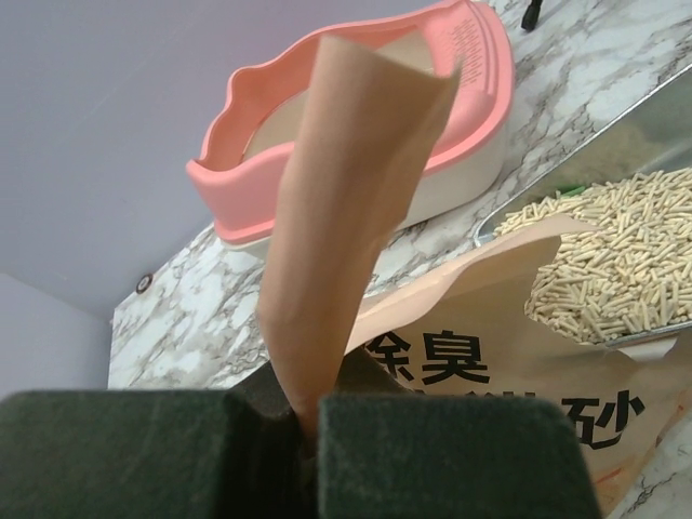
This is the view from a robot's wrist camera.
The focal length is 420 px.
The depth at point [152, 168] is 26.0 inches.
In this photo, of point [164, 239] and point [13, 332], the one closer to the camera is point [13, 332].
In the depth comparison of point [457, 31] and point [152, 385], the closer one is point [457, 31].
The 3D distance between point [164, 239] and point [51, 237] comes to 6.6 inches.
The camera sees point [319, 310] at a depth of 2.7 inches.
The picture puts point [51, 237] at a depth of 26.2 inches.
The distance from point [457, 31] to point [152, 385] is 22.5 inches.
